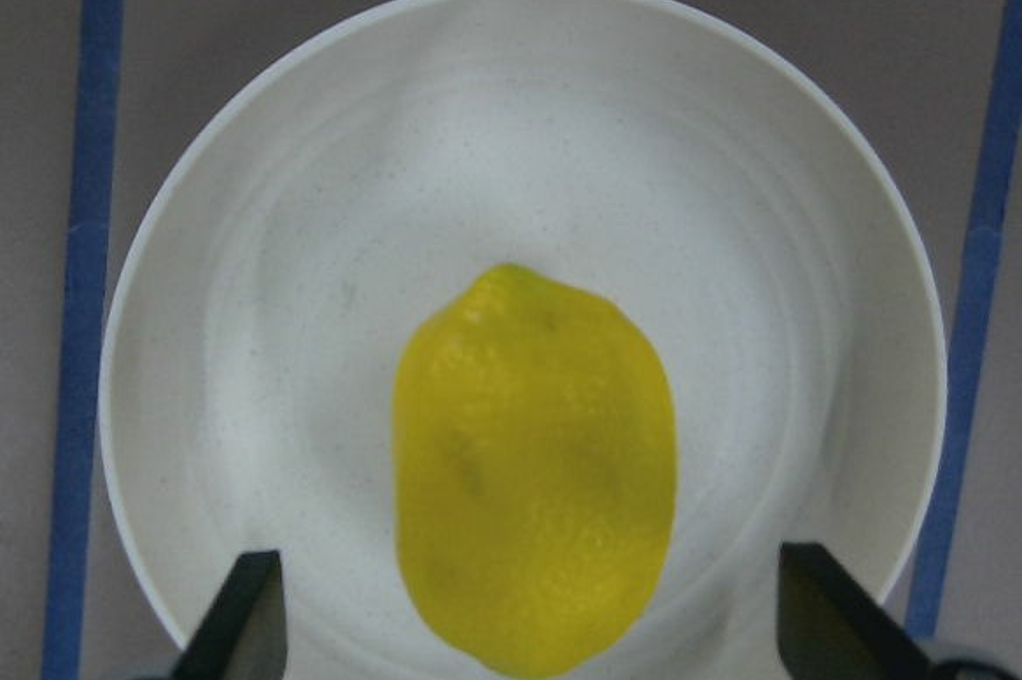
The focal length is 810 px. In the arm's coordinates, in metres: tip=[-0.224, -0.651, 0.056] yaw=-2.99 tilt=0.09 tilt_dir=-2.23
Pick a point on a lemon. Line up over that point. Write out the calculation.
Lemon: at (534, 422)
Going straight down, the gripper lands at: (525, 565)
Error right in the image ≈ 0.001 m
Error up in the image ≈ 0.030 m
Image right, in the arm's axes = (cos(yaw), sin(yaw)) = (cos(-2.99), sin(-2.99)) = (-0.989, -0.151)
Image up, in the arm's axes = (-sin(yaw), cos(yaw)) = (0.151, -0.989)
Move = error right * image right + error up * image up = 0.001 * (-0.989, -0.151) + 0.030 * (0.151, -0.989) = (0.004, -0.030) m
New position = tip + move = (-0.224, -0.651) + (0.004, -0.030) = (-0.220, -0.681) m
Length of the move = sqrt(0.004^2 + (-0.030)^2) = 0.030 m
Lined up before moving (within 0.02 m)? 0.030 >= 0.02, so no
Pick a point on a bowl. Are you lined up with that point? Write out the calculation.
Bowl: at (592, 133)
Going straight down, the gripper lands at: (525, 565)
Error right in the image ≈ 0.024 m
Error up in the image ≈ 0.089 m
Image right, in the arm's axes = (cos(yaw), sin(yaw)) = (cos(-2.99), sin(-2.99)) = (-0.989, -0.151)
Image up, in the arm's axes = (-sin(yaw), cos(yaw)) = (0.151, -0.989)
Move = error right * image right + error up * image up = 0.024 * (-0.989, -0.151) + 0.089 * (0.151, -0.989) = (-0.010, -0.092) m
New position = tip + move = (-0.224, -0.651) + (-0.010, -0.092) = (-0.234, -0.743) m
Length of the move = sqrt((-0.010)^2 + (-0.092)^2) = 0.093 m
Lined up (within 0.02 m)? 0.093 >= 0.02, so no
